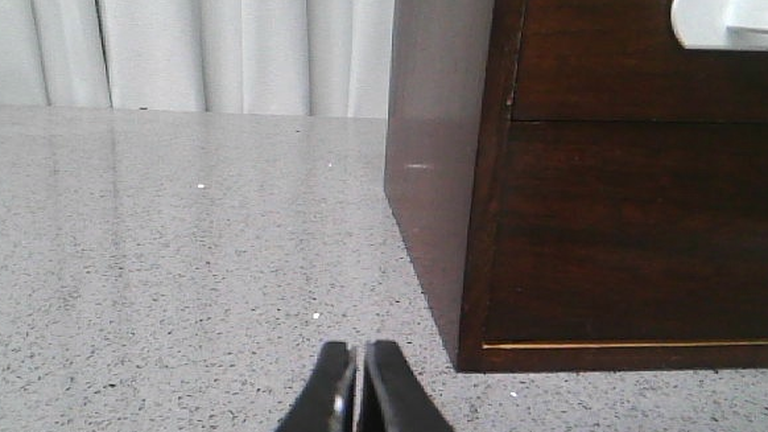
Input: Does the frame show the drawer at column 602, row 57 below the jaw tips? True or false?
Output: False
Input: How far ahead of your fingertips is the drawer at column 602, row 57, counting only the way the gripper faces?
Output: ~153 mm
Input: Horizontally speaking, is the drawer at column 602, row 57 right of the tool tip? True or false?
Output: True
